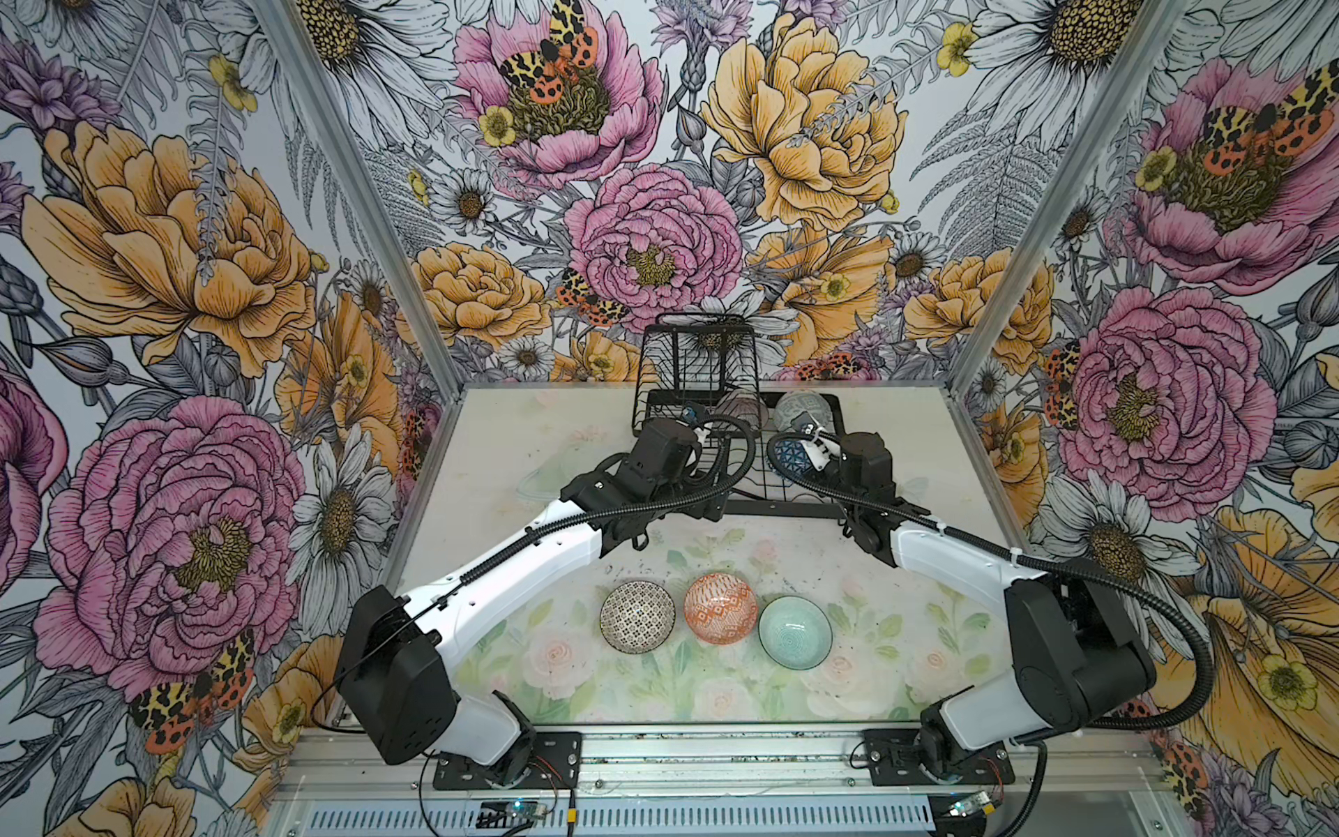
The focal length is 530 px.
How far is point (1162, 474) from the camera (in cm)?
74.7
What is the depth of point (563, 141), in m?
0.864
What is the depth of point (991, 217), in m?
0.971
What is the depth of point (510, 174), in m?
0.907
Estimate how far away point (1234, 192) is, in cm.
65.0
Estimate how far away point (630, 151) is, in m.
0.882
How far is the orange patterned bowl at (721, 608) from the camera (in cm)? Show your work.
Edge pixels: (695, 634), (747, 582)
True size ≈ 11.8 cm
Size in the image = √((747 − 695)² + (634 − 582)²) = 74 px
Depth = focal length × true size ÷ size in the image = 530 × 11.8 ÷ 74 = 84.5 cm
